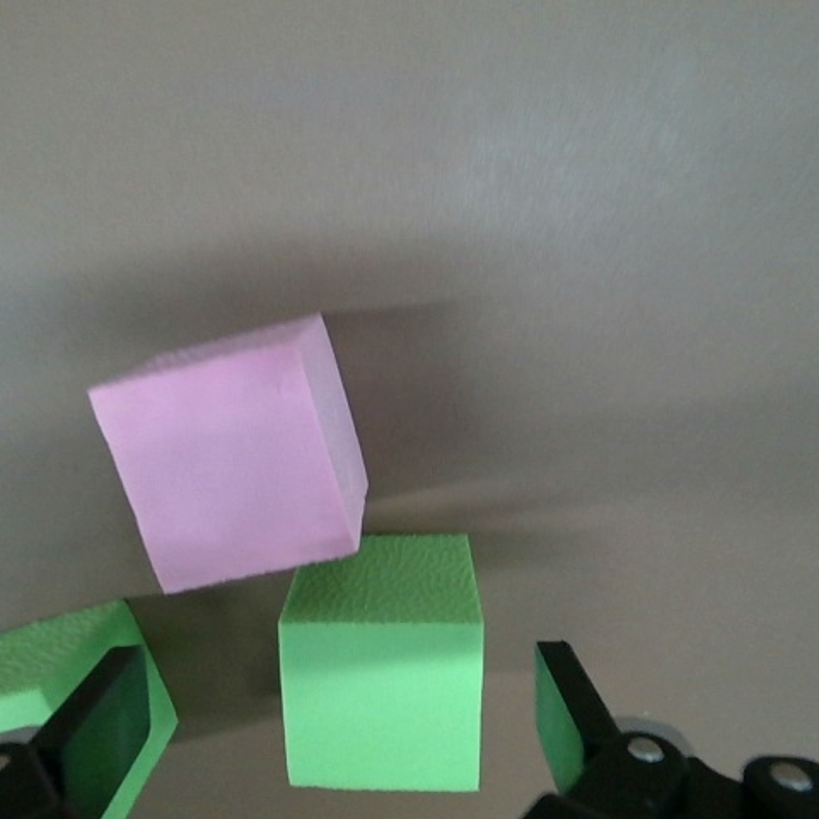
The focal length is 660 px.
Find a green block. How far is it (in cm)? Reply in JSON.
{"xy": [379, 623], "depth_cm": 19.5}
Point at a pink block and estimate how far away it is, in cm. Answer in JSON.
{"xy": [229, 434], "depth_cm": 17.6}
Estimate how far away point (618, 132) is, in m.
0.21
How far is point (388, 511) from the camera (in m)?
0.24
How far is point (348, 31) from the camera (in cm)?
20.4
